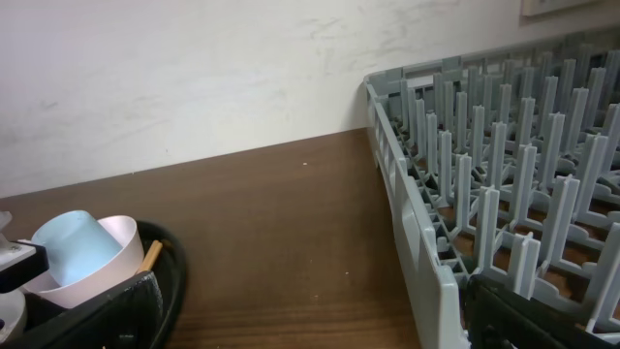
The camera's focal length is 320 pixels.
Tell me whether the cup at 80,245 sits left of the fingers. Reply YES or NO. YES
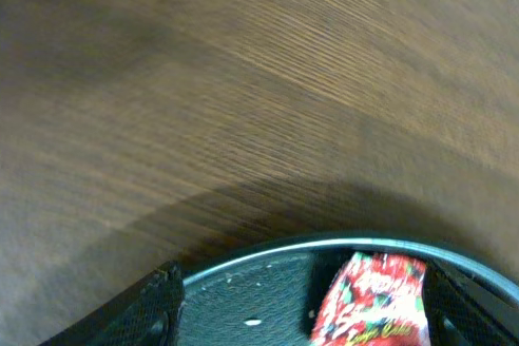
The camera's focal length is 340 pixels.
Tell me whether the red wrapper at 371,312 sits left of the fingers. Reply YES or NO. NO
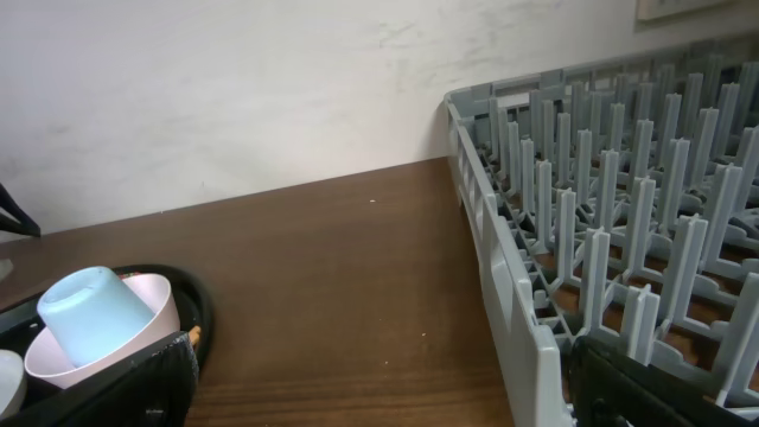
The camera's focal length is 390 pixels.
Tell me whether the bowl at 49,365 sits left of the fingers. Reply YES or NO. YES
